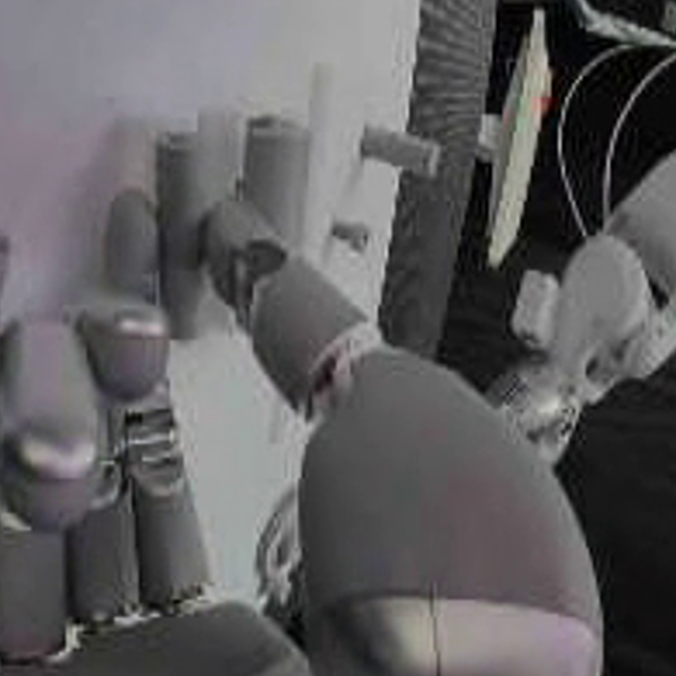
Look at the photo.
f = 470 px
| estimated depth of pixel (x=272, y=185) (mm) | 153 |
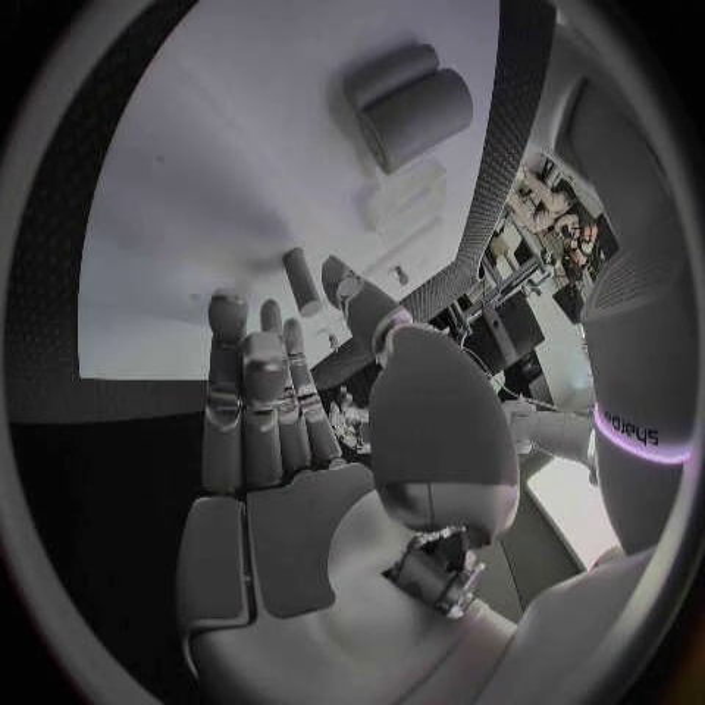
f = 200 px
| estimated depth of pixel (x=448, y=269) (mm) | 364 |
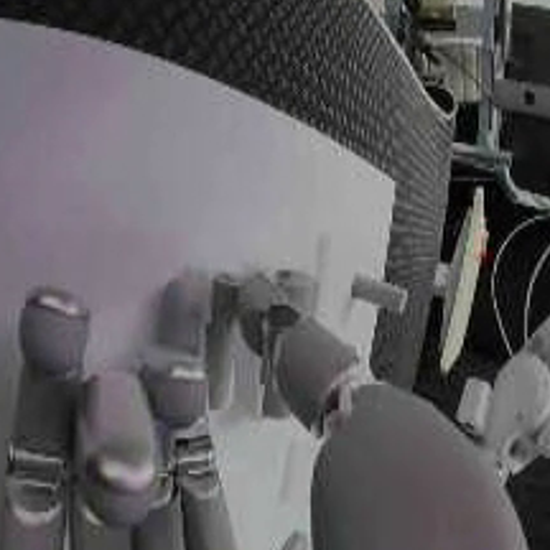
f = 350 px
| estimated depth of pixel (x=105, y=289) (mm) | 112 |
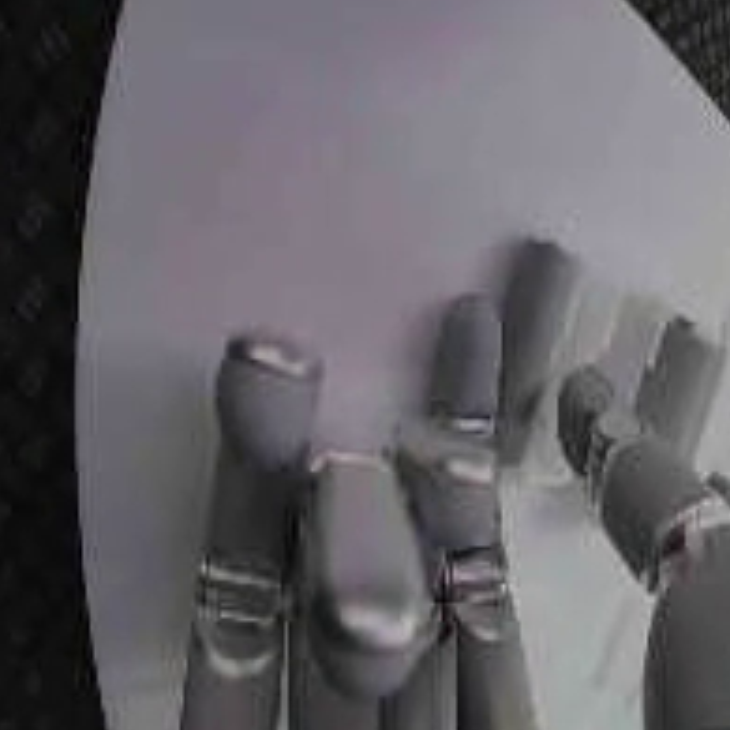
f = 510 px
| estimated depth of pixel (x=114, y=664) (mm) | 111 |
